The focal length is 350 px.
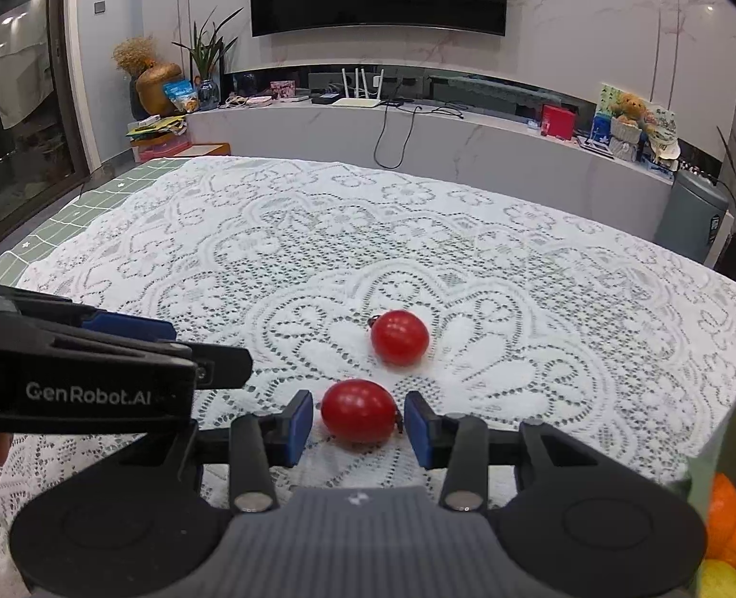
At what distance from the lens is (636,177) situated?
1063 millimetres

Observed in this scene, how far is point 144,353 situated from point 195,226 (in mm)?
294

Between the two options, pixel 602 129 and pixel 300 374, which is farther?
pixel 602 129

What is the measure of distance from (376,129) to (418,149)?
19.7cm

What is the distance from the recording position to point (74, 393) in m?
0.059

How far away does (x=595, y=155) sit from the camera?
43.43 inches

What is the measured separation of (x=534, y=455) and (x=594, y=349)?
18.8 cm

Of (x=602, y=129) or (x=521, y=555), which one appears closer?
(x=521, y=555)

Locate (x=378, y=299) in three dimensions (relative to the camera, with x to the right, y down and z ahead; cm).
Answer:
(0.7, 0.0, 24.8)

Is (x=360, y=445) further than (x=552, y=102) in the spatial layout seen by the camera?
No

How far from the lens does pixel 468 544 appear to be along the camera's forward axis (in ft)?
0.137

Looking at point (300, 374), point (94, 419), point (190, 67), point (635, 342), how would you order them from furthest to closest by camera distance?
point (190, 67) → point (635, 342) → point (300, 374) → point (94, 419)

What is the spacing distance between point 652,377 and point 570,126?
1.407 metres

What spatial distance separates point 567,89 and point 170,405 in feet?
5.650

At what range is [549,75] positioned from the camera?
1.181 metres

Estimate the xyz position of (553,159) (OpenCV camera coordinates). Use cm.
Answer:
(72.2, -54.8, 119.2)

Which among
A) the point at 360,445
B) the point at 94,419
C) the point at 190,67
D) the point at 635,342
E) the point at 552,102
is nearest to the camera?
the point at 94,419

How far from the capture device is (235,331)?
0.220 meters

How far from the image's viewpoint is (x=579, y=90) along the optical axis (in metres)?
1.162

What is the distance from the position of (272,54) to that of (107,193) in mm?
1579

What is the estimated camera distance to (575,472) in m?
0.057

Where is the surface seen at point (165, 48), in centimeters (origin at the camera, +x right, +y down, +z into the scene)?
(-128.5, -164.1, 160.8)

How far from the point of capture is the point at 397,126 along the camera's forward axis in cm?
135.4
